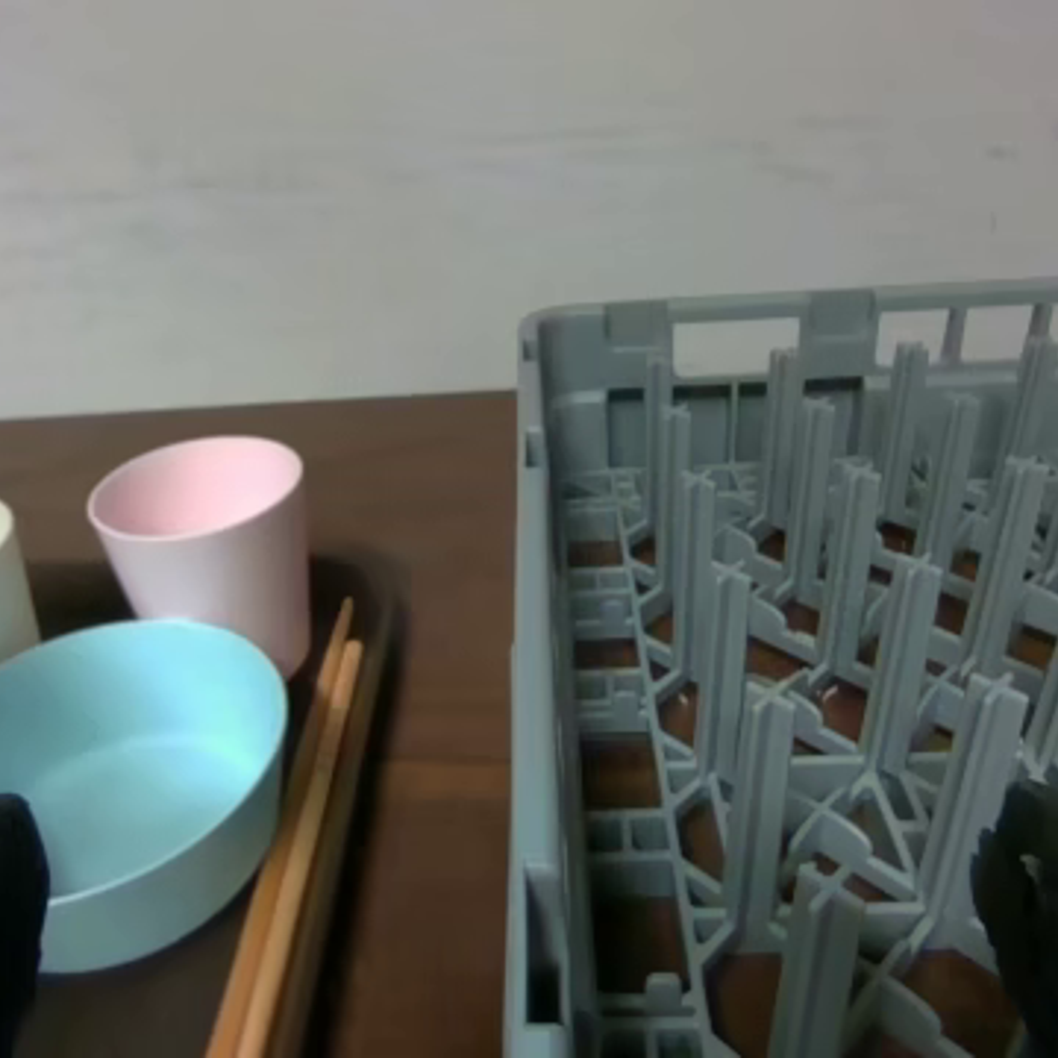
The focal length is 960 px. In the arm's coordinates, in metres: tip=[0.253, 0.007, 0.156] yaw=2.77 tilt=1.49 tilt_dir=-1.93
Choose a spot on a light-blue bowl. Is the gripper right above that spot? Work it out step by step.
Light-blue bowl: at (116, 724)
Going straight down, the gripper lands: below the picture
Gap right in the picture ≈ -0.149 m
Gap up in the picture ≈ 0.191 m
Picture right, in the arm's axes = (cos(yaw), sin(yaw)) = (cos(2.77), sin(2.77)) = (-0.932, 0.363)
Picture up, in the arm's axes = (-sin(yaw), cos(yaw)) = (-0.363, -0.932)
Move = gap right × picture right + gap up × picture up = -0.149 × (-0.932, 0.363) + 0.191 × (-0.363, -0.932) = (0.070, -0.232) m
Target = tip + move = (0.253, 0.007) + (0.070, -0.232) = (0.323, -0.225) m
Length of the move = √(0.070² + (-0.232)²) = 0.242 m
Lined up (within 0.02 m)? 0.242 ≥ 0.02, so no
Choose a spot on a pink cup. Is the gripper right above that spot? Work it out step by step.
Pink cup: at (183, 548)
Going straight down, the gripper lands: below the picture
Gap right in the picture ≈ -0.113 m
Gap up in the picture ≈ 0.207 m
Picture right, in the arm's axes = (cos(yaw), sin(yaw)) = (cos(2.77), sin(2.77)) = (-0.932, 0.363)
Picture up, in the arm's axes = (-sin(yaw), cos(yaw)) = (-0.363, -0.932)
Move = gap right × picture right + gap up × picture up = -0.113 × (-0.932, 0.363) + 0.207 × (-0.363, -0.932) = (0.030, -0.234) m
Target = tip + move = (0.253, 0.007) + (0.030, -0.234) = (0.283, -0.227) m
Length of the move = √(0.030² + (-0.234)²) = 0.236 m
Lined up (within 0.02 m)? 0.236 ≥ 0.02, so no
